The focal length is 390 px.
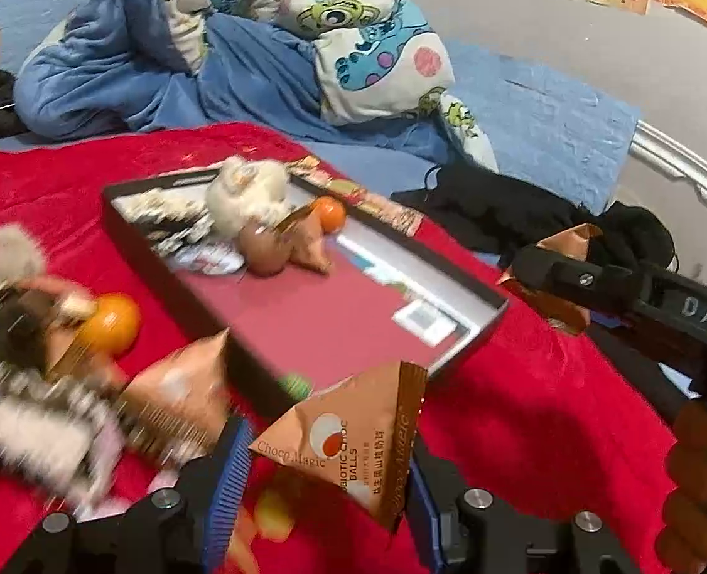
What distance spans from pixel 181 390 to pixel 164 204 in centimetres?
24.2

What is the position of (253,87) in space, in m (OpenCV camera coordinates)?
(-0.211, -0.451, 0.755)

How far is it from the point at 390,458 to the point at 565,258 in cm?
11.7

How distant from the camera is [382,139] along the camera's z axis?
92.9cm

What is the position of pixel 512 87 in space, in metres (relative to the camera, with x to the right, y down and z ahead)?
(0.451, -0.564, 0.908)

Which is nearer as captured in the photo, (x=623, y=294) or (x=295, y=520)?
(x=623, y=294)

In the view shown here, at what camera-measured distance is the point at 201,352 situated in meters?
0.16

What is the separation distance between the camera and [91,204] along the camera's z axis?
1.112ft

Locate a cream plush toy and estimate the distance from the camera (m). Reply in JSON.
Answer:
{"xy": [250, 190], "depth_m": 0.308}

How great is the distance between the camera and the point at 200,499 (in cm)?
7.0

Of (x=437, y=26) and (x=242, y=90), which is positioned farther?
(x=437, y=26)

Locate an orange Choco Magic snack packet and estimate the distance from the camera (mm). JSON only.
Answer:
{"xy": [356, 447], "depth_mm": 92}

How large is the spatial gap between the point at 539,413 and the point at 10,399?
1.035 feet

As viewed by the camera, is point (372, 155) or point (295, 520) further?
point (372, 155)

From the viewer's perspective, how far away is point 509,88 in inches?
36.03

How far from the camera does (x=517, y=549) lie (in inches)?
2.19

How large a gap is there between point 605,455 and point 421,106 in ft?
2.92

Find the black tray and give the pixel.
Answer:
(469, 328)

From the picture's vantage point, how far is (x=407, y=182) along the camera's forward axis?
692mm

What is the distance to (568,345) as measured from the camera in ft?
1.07
